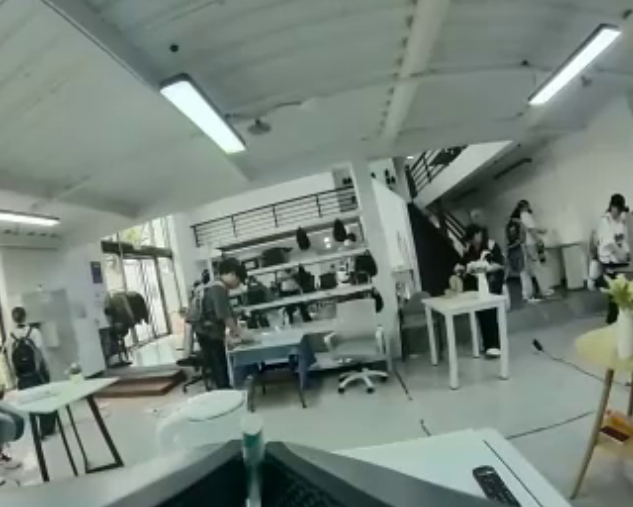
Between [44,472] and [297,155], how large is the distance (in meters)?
4.308

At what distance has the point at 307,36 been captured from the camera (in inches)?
76.99

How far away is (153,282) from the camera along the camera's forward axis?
4798 mm

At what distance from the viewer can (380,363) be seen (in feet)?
11.282

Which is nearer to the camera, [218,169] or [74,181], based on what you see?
[74,181]

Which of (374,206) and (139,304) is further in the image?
(139,304)

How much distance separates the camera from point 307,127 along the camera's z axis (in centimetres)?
335.7

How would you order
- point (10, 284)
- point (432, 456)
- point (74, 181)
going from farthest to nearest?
point (10, 284) → point (74, 181) → point (432, 456)

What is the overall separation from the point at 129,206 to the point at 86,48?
9.969 ft

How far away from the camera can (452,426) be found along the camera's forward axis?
6.209 feet

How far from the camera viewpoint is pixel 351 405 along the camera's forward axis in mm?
2533

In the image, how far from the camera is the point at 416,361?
3.374 m

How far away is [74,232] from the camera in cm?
416.4

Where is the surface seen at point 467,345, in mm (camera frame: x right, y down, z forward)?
(1945, 1103, 3573)

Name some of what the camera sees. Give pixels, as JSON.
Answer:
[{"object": "straw", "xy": [252, 496]}]

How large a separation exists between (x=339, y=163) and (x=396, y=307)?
1.978 meters

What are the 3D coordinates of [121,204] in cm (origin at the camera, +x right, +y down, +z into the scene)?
(-278.6, -78.9, 381.7)

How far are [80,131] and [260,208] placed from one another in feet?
10.663
